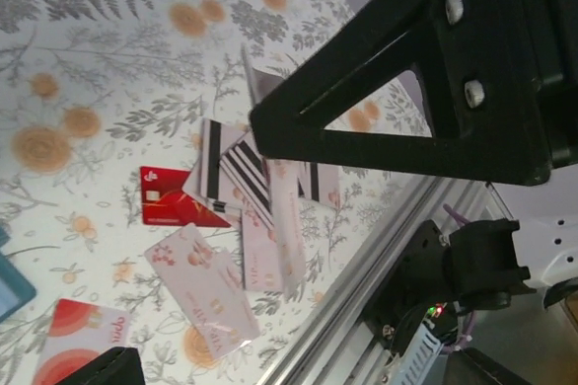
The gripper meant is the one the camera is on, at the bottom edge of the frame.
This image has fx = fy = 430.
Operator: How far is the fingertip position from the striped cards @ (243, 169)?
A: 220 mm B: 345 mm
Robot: B
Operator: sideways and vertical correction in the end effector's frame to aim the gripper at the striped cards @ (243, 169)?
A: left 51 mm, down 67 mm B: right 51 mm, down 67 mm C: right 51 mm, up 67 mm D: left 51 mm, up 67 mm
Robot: A
